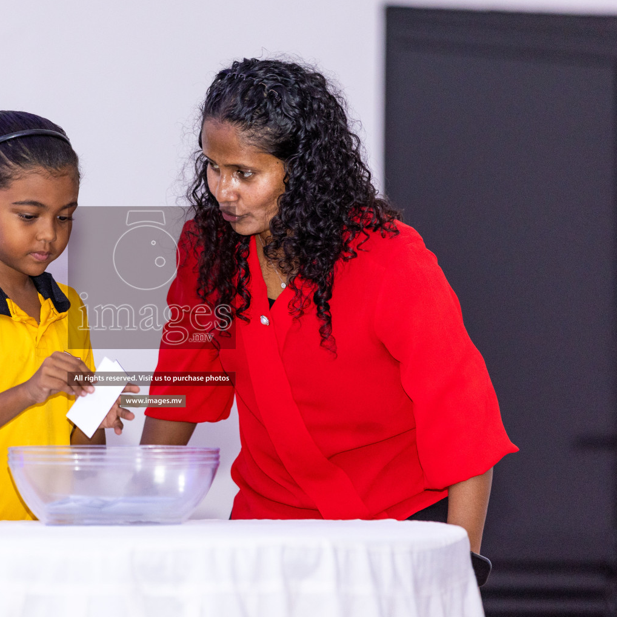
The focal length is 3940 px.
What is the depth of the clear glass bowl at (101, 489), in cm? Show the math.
Endpoints: (10, 468), (217, 468)
Real size ≈ 27.3 cm
Size in the image = 217 - 10 = 207 px
Depth = focal length × real size / size in the image = 3940 × 27.3 / 207 = 519.6 cm
